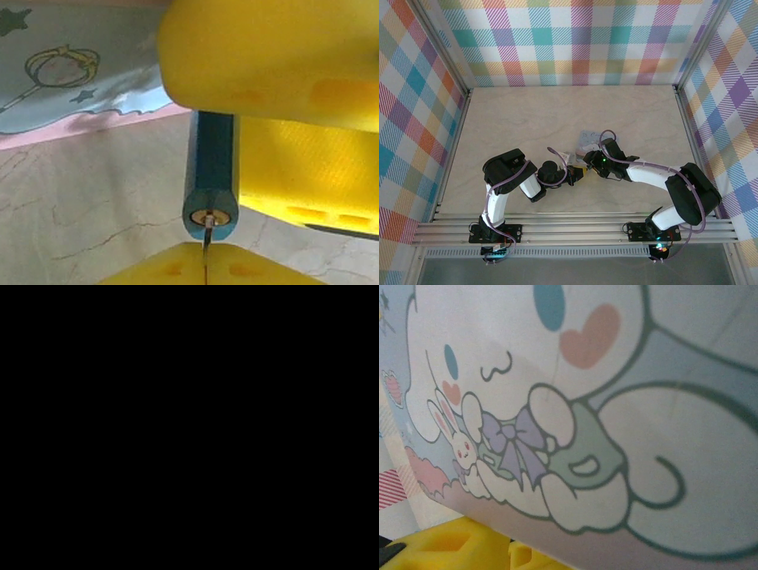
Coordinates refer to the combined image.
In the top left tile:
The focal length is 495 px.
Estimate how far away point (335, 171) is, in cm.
11.6
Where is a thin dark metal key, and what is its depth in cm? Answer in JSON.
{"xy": [206, 244], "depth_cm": 9.0}
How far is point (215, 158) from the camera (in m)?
0.102
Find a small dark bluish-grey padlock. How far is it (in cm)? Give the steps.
Location: (212, 166)
Edges: (186, 178), (236, 178)
Size in pixels = 236 − 186 = 50 px
Real size ≈ 1.0 cm
Depth = focal length × real size / size in pixels = 495 × 1.0 / 50 = 9.9 cm
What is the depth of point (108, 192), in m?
0.133
